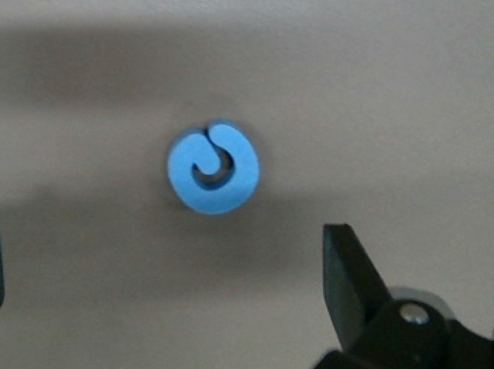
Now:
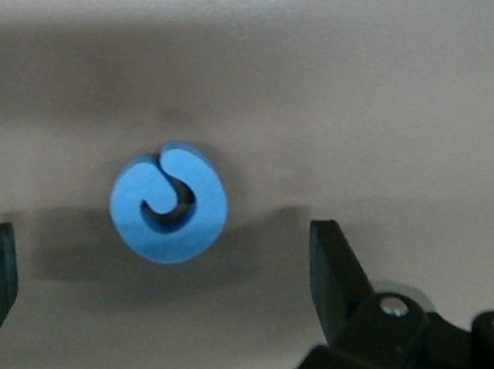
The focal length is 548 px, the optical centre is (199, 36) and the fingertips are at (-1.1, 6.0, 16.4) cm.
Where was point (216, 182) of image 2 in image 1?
[252, 152]
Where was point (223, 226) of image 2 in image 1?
[255, 186]
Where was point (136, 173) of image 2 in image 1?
[189, 142]
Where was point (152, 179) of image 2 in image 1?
[202, 147]
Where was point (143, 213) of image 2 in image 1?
[193, 173]
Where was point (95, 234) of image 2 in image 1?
[151, 189]
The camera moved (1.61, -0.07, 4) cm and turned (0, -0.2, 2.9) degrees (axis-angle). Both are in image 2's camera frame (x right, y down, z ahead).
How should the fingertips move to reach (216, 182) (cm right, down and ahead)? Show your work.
In image 1: (252, 152)
Lens distortion: small
Corrected for the turn = (252, 152) rotated by (0, 0.2, -2.9) degrees = (260, 149)
Parallax in x = 260 − 216 = 44 px
Pixels from centre = 260 − 199 = 61 px
Depth = (focal length × move right − pixels from centre × move ahead) ÷ parallax = (548 × 1.61 − 61 × 4) ÷ 44 = (882.28 − 244) ÷ 44 = 638.28 ÷ 44 = 14.5 cm
Right of the camera = (x − centre x) × depth ÷ focal length = (216 − 199) × 14.5 ÷ 548 = 0.4 cm
Down from the camera = (y − centre y) × depth ÷ focal length = (182 − 36) × 14.5 ÷ 548 = 3.9 cm
Offset = (right, down, depth) − fingertips = (0.4, 3.9, 14.5) − (-1.1, 6.0, 16.4) = (1.5, -2.1, -1.9) cm
If I closed now, would that point be between the fingertips? no
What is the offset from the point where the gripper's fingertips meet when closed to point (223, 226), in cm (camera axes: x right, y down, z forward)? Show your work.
In image 1: (255, 186)
Lens distortion: small
Corrected for the turn = (255, 186) rotated by (0, 0.2, -2.9) degrees = (264, 183)
Parallax in y = 183 − 226 = -43 px
Pixels from centre = 183 − 36 = 147 px
Depth = (focal length × move down − pixels from centre × move ahead) ÷ parallax = (548 × (-0.07) − 147 × 4) ÷ (-43) = (-38.36 − 588) ÷ (-43) = -626.36 ÷ (-43) = 14.6 cm
Right of the camera = (x − centre x) × depth ÷ focal length = (223 − 199) × 14.6 ÷ 548 = 0.6 cm
Down from the camera = (y − centre y) × depth ÷ focal length = (226 − 36) × 14.6 ÷ 548 = 5.1 cm
Offset = (right, down, depth) − fingertips = (0.6, 5.1, 14.6) − (-1.1, 6.0, 16.4) = (1.7, -0.9, -1.8) cm
If I closed now, would that point be between the fingertips? maybe
